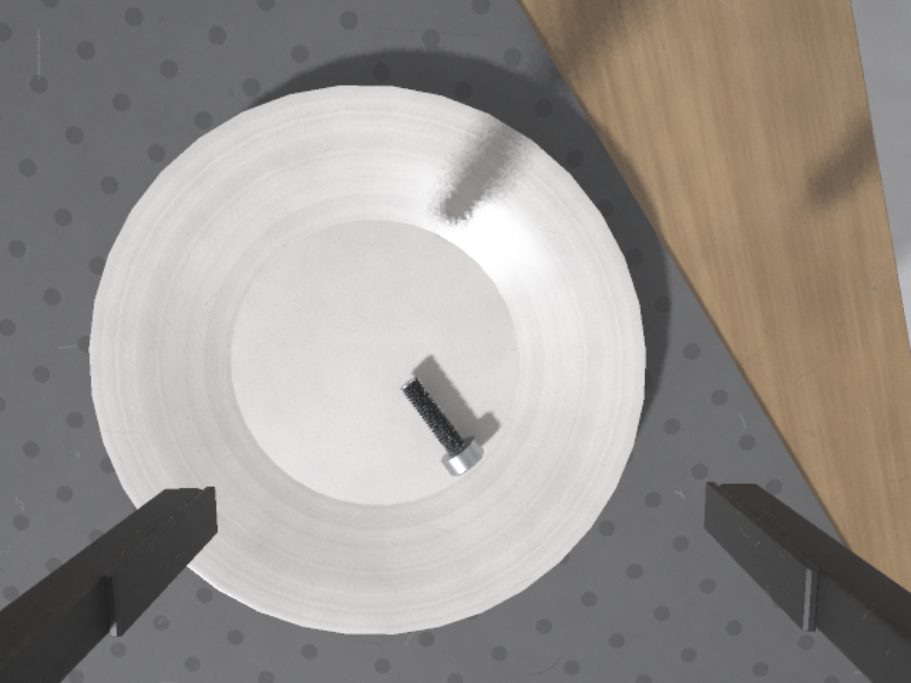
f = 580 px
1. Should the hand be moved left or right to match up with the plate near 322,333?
left
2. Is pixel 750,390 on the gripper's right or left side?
right
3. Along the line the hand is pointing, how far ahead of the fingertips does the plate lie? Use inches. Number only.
3.6
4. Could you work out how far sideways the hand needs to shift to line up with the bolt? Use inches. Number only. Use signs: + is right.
-0.2
